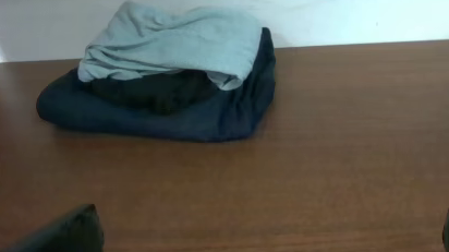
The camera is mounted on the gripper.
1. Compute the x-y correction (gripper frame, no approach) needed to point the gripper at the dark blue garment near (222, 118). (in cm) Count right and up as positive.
[-6.0, -12.5]
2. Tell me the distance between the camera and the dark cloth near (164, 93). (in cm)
40.5
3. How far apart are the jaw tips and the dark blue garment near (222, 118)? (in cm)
30.8
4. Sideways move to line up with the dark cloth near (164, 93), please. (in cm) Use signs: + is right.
-12.8
